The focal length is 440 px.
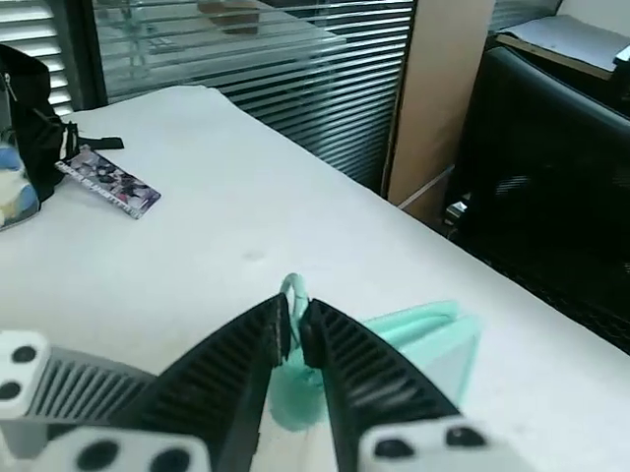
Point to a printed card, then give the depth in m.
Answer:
[109,182], 0.517 m

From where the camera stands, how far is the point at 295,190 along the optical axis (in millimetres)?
593

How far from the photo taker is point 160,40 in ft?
2.48

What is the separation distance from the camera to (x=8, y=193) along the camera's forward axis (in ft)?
1.45

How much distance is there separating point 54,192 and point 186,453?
0.54m

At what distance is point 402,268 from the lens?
1.651ft

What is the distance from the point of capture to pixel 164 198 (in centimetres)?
54.2

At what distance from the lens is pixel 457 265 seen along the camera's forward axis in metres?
0.52

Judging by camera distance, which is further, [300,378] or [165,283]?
[165,283]

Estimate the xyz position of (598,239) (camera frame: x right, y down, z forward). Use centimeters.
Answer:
(35.1, 0.4, 57.2)

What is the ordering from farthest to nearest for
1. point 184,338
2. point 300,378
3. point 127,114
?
point 127,114, point 184,338, point 300,378

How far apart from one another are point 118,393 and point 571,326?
466mm

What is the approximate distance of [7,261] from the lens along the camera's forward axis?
0.43 metres

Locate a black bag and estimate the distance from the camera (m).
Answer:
[25, 118], 0.446 m

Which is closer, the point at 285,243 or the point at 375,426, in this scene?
the point at 375,426

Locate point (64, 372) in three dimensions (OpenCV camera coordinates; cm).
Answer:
(-8.3, 4.3, 14.1)

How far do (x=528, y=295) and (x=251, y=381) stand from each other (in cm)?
47.0

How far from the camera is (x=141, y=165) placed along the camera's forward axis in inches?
23.01

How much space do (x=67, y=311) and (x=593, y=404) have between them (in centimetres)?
48.1

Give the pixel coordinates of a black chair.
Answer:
(551, 197)
